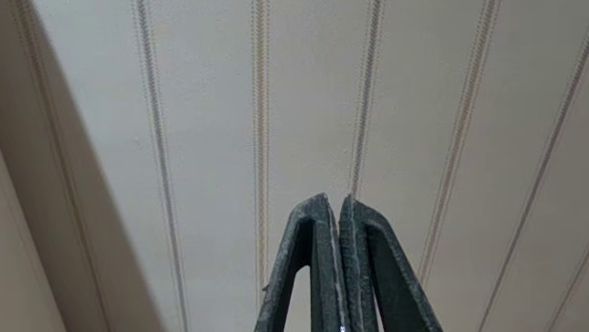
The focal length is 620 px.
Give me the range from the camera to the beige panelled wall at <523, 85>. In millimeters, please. 778 mm
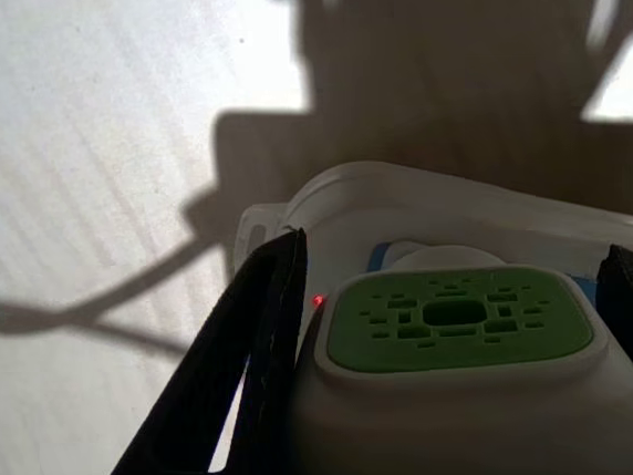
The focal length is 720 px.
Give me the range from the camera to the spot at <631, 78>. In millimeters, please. 188 mm
